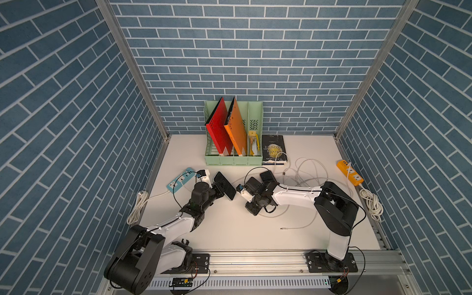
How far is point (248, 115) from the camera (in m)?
1.125
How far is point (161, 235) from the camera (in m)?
0.468
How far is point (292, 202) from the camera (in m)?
0.593
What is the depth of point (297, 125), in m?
1.223
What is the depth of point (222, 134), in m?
0.880
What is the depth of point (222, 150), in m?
0.999
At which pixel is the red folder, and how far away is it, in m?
(215, 124), 0.885 m
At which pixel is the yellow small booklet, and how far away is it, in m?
(254, 141), 1.141 m
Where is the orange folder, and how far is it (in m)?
(234, 125), 0.961 m
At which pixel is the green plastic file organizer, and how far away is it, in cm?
(251, 113), 109.0 cm
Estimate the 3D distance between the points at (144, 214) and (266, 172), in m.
0.660
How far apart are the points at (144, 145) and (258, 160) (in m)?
0.647
